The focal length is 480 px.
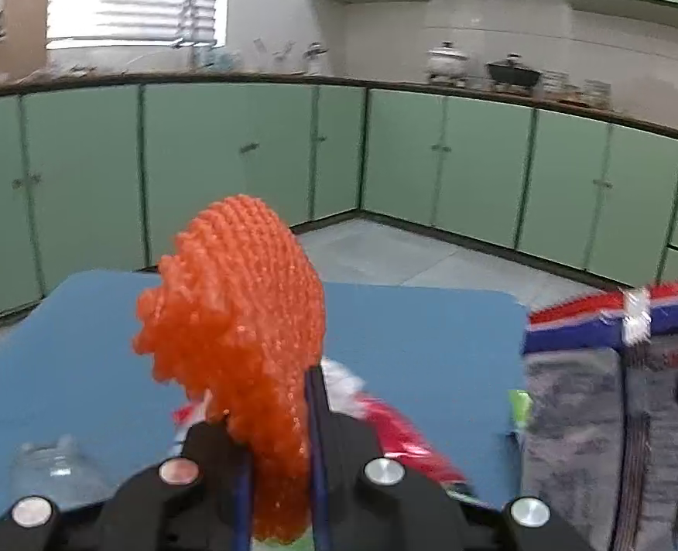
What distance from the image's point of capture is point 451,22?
262.4 centimetres

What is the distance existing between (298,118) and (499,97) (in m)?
0.978

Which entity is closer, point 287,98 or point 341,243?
point 287,98

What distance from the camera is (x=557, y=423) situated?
17.8 centimetres

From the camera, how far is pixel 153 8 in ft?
6.218

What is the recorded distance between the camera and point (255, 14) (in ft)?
7.839

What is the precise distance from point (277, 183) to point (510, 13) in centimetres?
175.3

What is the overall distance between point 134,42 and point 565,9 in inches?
91.28

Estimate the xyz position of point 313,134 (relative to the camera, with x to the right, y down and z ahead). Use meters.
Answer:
(-0.115, -0.692, 2.267)

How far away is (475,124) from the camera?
2.204 metres

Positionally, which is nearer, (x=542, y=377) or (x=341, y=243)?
(x=542, y=377)

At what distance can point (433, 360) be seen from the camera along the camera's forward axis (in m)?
0.441

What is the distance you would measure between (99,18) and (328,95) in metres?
1.178

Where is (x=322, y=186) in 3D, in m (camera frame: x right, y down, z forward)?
(-0.082, -0.458, 2.441)

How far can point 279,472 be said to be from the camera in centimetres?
8.8

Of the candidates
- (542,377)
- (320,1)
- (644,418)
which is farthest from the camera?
(320,1)

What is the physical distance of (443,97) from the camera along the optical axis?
2255mm

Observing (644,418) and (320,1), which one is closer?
(644,418)

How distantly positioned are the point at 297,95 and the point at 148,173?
2.771 feet

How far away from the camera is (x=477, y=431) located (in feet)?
1.139

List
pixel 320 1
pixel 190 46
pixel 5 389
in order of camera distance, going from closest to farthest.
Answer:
pixel 5 389 < pixel 190 46 < pixel 320 1

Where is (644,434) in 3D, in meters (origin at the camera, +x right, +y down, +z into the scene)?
(0.121, 0.061, 0.151)

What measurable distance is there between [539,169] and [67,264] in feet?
6.662
